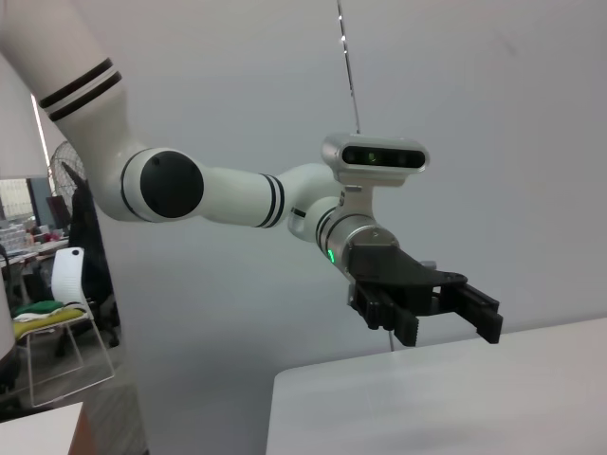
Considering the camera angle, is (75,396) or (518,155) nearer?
(518,155)

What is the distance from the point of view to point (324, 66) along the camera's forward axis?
0.839m

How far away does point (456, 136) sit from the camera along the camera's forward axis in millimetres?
858

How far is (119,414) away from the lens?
2.620 m

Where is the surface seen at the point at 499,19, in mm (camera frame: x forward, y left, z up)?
(835, -273, 302)

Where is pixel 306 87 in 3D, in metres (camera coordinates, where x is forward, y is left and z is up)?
(0.842, 0.005, 0.207)

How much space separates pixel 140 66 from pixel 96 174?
0.398 metres

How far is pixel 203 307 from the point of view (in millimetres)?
883

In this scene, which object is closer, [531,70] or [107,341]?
[531,70]

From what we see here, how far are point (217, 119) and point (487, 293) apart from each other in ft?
1.601

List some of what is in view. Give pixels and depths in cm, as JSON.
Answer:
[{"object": "white table", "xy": [454, 399], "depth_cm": 69.9}]

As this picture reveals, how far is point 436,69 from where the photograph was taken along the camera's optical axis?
0.843 metres

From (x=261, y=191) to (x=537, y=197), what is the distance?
0.498 metres

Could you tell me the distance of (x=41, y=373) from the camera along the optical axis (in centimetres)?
338.5

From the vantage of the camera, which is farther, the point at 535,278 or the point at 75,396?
the point at 75,396

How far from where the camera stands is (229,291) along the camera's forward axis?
881 mm

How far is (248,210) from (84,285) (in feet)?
9.981

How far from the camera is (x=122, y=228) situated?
862 millimetres
